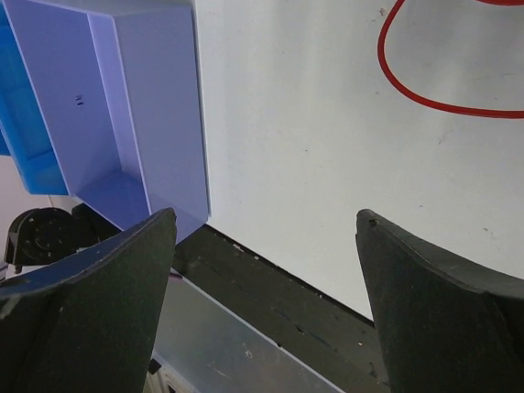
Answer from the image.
If you guide a person facing the camera toward the purple bin at (110, 59) by clock directions, with 12 straight ahead, is it closer to 9 o'clock or 3 o'clock?

3 o'clock

In a list sorted by decreasing x-coordinate, would an object exactly at the image centre come after or before the purple bin at (110, 59)?

before

